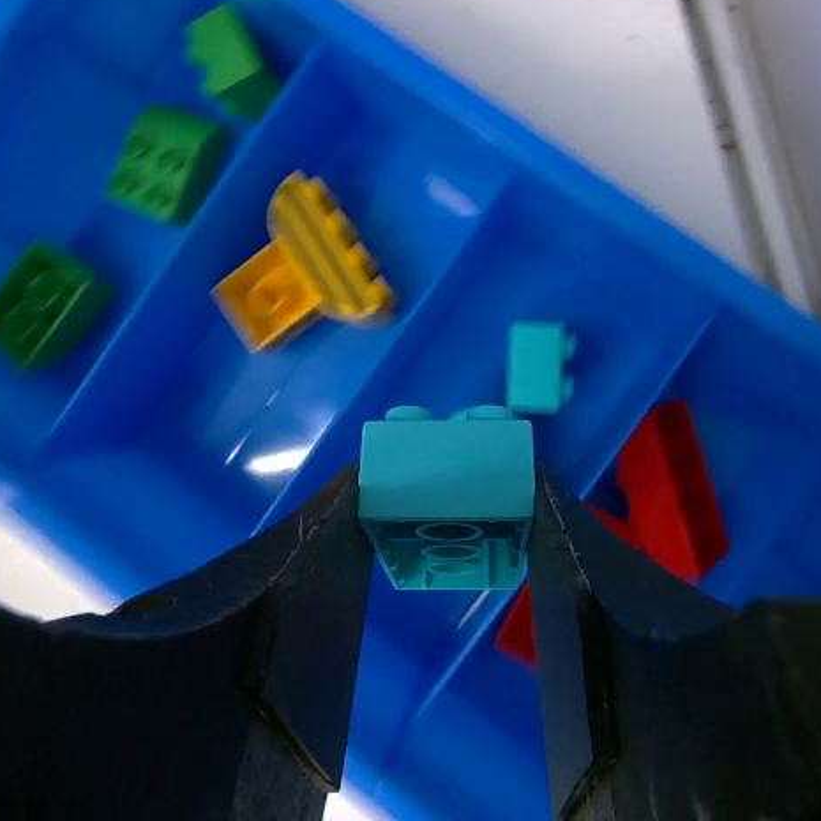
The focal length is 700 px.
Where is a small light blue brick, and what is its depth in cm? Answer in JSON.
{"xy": [541, 345], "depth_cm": 25.6}
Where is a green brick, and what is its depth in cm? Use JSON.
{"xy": [50, 299], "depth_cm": 28.6}
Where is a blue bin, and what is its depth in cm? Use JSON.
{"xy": [165, 442], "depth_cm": 30.1}
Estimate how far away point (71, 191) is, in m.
0.291
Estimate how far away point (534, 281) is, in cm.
28.8
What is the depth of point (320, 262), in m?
0.264
